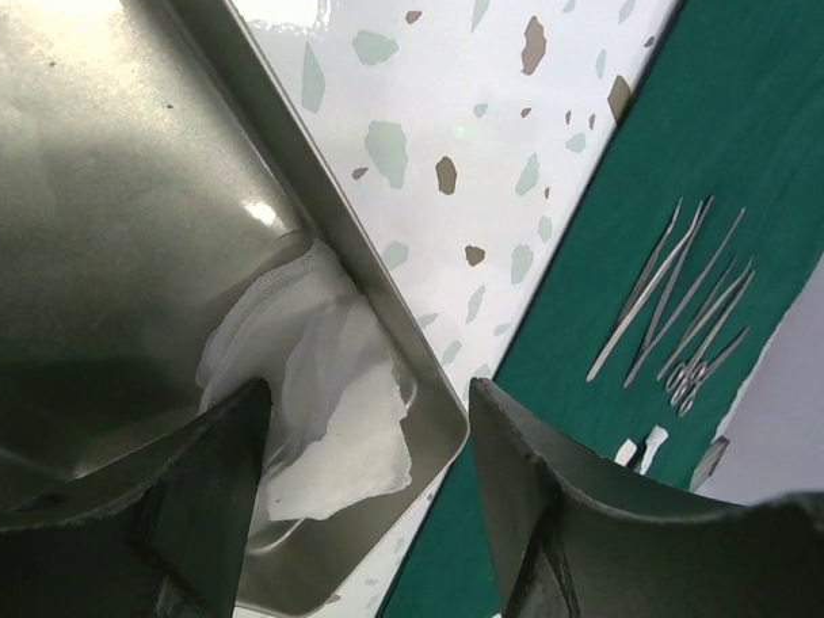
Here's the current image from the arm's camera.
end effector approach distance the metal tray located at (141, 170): 0.4 inches.
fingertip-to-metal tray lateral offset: 1.8 inches left.
